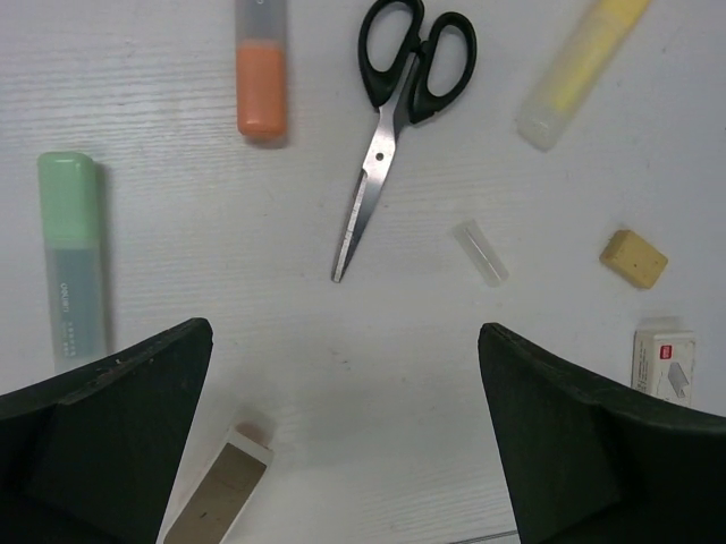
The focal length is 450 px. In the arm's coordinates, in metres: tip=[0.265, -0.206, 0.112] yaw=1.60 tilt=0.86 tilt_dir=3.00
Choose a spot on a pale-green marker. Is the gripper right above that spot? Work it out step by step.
Pale-green marker: at (70, 249)
Where the gripper would land: (314, 302)
Gap right in the image ≈ -0.116 m
Gap up in the image ≈ 0.027 m
Image right, in the arm's axes = (cos(yaw), sin(yaw)) = (cos(1.60), sin(1.60)) = (-0.029, 1.000)
Image up, in the arm's axes = (-sin(yaw), cos(yaw)) = (-1.000, -0.029)
Move = gap right × image right + gap up × image up = -0.116 × (-0.029, 1.000) + 0.027 × (-1.000, -0.029) = (-0.024, -0.117) m
New position = tip + move = (0.265, -0.206) + (-0.024, -0.117) = (0.241, -0.323) m
Distance to move = √((-0.024)² + (-0.117)²) = 0.119 m
Lined up (within 0.02 m)? 0.119 ≥ 0.02, so no
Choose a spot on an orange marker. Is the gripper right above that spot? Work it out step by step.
Orange marker: at (260, 79)
Where the gripper would land: (314, 302)
Gap right in the image ≈ -0.028 m
Gap up in the image ≈ 0.111 m
Image right, in the arm's axes = (cos(yaw), sin(yaw)) = (cos(1.60), sin(1.60)) = (-0.029, 1.000)
Image up, in the arm's axes = (-sin(yaw), cos(yaw)) = (-1.000, -0.029)
Move = gap right × image right + gap up × image up = -0.028 × (-0.029, 1.000) + 0.111 × (-1.000, -0.029) = (-0.110, -0.031) m
New position = tip + move = (0.265, -0.206) + (-0.110, -0.031) = (0.155, -0.237) m
Distance to move = √((-0.110)² + (-0.031)²) = 0.114 m
Lined up (within 0.02 m)? 0.114 ≥ 0.02, so no
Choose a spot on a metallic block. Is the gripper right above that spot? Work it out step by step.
Metallic block: at (221, 493)
Where the gripper would land: (314, 302)
Gap right in the image ≈ -0.047 m
Gap up in the image ≈ -0.089 m
Image right, in the arm's axes = (cos(yaw), sin(yaw)) = (cos(1.60), sin(1.60)) = (-0.029, 1.000)
Image up, in the arm's axes = (-sin(yaw), cos(yaw)) = (-1.000, -0.029)
Move = gap right × image right + gap up × image up = -0.047 × (-0.029, 1.000) + (-0.089) × (-1.000, -0.029) = (0.090, -0.044) m
New position = tip + move = (0.265, -0.206) + (0.090, -0.044) = (0.355, -0.250) m
Distance to move = √(0.090² + (-0.044)²) = 0.100 m
Lined up (within 0.02 m)? 0.100 ≥ 0.02, so no
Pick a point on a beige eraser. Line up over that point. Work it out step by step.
Beige eraser: at (633, 257)
Where the gripper would land: (314, 302)
Gap right in the image ≈ 0.186 m
Gap up in the image ≈ 0.026 m
Image right, in the arm's axes = (cos(yaw), sin(yaw)) = (cos(1.60), sin(1.60)) = (-0.029, 1.000)
Image up, in the arm's axes = (-sin(yaw), cos(yaw)) = (-1.000, -0.029)
Move = gap right × image right + gap up × image up = 0.186 × (-0.029, 1.000) + 0.026 × (-1.000, -0.029) = (-0.031, 0.185) m
New position = tip + move = (0.265, -0.206) + (-0.031, 0.185) = (0.234, -0.021) m
Distance to move = √((-0.031)² + 0.185²) = 0.188 m
Lined up already (within 0.02 m)? 0.188 ≥ 0.02, so no
